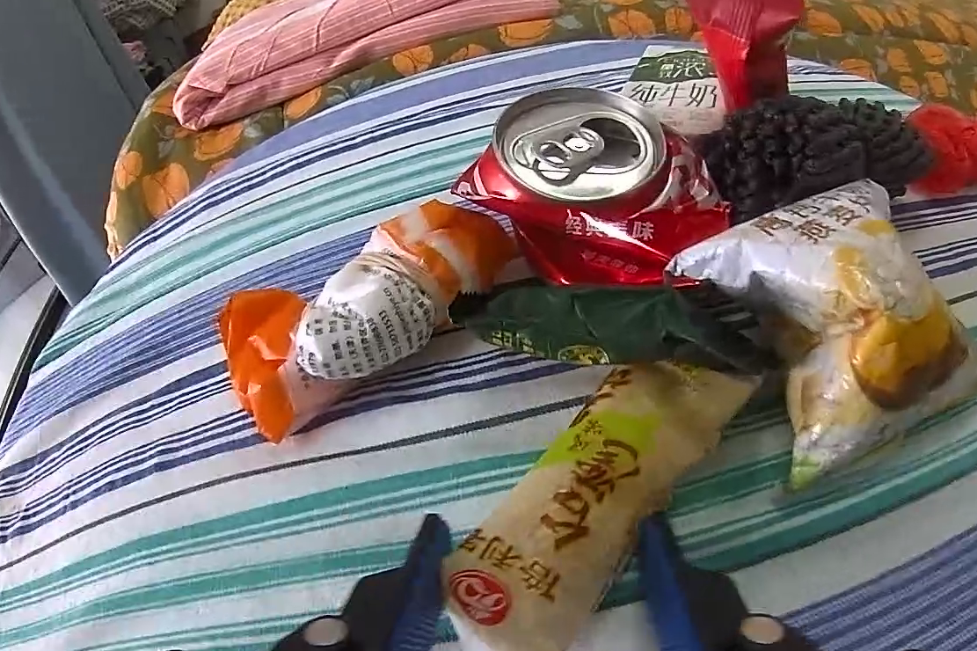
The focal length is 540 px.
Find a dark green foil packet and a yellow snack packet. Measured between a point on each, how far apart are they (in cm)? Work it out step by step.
Dark green foil packet: pixel (550, 322), depth ≈ 13.4 cm
Yellow snack packet: pixel (526, 580), depth ≈ 10.2 cm
Difference in the image plane ≈ 5.5 cm
Depth difference = 13.4 − 10.2 = 3.2 cm
Total distance = √(difference in the image plane² + depth difference²) = √(5.5² + 3.2²) = 6.4 cm
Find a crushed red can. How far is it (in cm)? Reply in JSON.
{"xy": [603, 194], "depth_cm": 14.6}
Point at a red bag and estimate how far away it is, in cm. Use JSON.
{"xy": [746, 19], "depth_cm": 12.5}
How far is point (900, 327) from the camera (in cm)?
10.6
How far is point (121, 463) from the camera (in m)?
0.169
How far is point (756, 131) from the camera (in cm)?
14.3
